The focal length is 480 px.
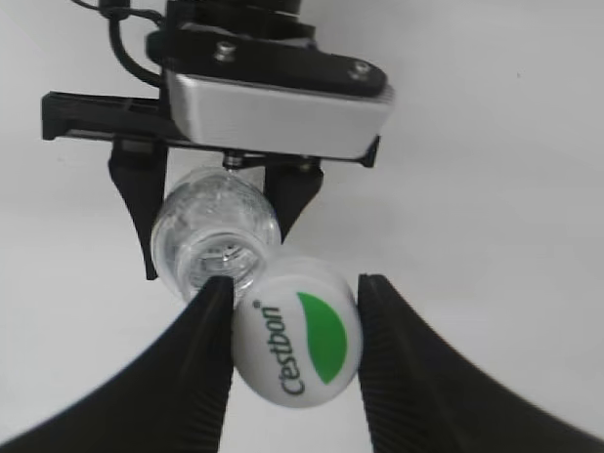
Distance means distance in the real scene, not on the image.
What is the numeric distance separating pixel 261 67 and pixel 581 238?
1.026 ft

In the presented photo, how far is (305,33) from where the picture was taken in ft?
0.640

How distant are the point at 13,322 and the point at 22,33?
0.606 ft

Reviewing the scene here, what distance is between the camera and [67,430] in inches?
2.48

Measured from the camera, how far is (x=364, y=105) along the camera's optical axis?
15.3 cm

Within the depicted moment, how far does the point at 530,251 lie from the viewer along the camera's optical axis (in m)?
0.358

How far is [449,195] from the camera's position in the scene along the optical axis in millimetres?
345

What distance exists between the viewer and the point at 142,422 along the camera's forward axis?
0.212 feet

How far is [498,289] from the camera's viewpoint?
14.14 inches

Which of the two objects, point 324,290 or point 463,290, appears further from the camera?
point 463,290

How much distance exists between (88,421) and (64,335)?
0.294 meters

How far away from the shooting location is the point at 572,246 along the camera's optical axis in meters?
0.361

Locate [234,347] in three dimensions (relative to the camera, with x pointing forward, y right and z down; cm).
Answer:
(11.1, -1.6, 2.8)

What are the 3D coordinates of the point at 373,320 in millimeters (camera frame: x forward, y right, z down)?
(100, 15, 20)

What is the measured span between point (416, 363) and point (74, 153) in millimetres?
291

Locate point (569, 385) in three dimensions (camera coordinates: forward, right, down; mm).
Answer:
(377, 206, 122)

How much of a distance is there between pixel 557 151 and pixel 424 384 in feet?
1.088

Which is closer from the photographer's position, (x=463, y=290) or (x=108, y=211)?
(x=108, y=211)

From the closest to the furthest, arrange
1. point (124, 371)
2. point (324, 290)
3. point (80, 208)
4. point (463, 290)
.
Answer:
point (124, 371) → point (324, 290) → point (80, 208) → point (463, 290)

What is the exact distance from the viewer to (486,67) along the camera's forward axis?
13.18 inches

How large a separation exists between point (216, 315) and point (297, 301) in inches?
0.78

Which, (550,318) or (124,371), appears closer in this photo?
(124,371)

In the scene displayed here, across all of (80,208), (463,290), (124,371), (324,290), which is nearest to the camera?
(124,371)
